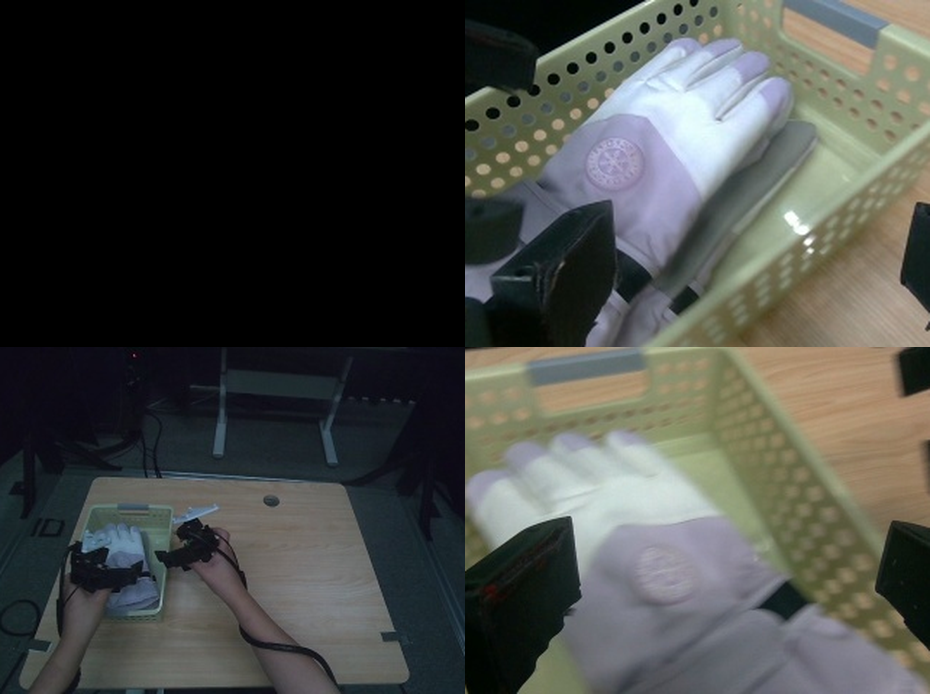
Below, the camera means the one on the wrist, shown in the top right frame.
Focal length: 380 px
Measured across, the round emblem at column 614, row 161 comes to 28 millimetres.
